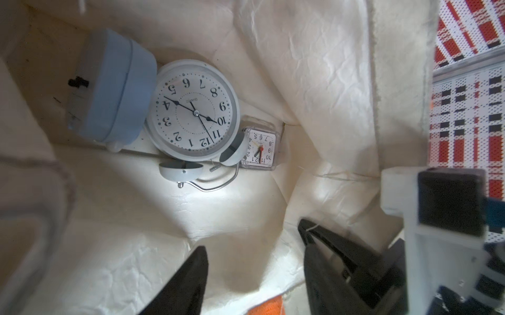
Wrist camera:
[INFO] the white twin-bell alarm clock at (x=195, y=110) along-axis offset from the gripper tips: 6 inches
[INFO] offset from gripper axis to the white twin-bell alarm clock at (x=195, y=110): 3 inches to the left / 2 inches up
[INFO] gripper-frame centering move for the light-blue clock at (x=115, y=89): 4 inches to the left / 3 inches up
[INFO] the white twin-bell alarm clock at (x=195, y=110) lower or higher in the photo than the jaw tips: higher
